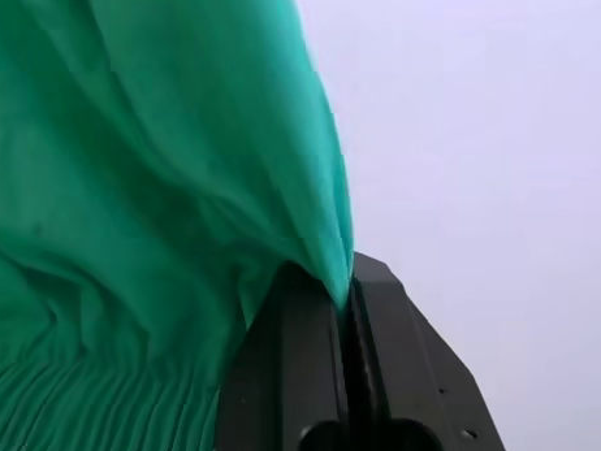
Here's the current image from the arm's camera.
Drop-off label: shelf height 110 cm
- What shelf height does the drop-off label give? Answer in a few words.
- 110 cm
- How far is the gathered waistband seen at [56, 425] to point [344, 194]?
- Roughly 7.2 centimetres.
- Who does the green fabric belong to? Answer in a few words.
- Can't tell from the photo
- Give the depth of the gathered waistband seen at [56, 425] relative to the camera.
- Roughly 9.7 centimetres.
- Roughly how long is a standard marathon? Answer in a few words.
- About 42 kilometres
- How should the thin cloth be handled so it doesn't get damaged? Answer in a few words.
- Pull gently, avoid snagging it
- Give me the direct distance from point [152, 309] to point [276, 148].
- Roughly 5.2 centimetres.
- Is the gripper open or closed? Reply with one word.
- Closed
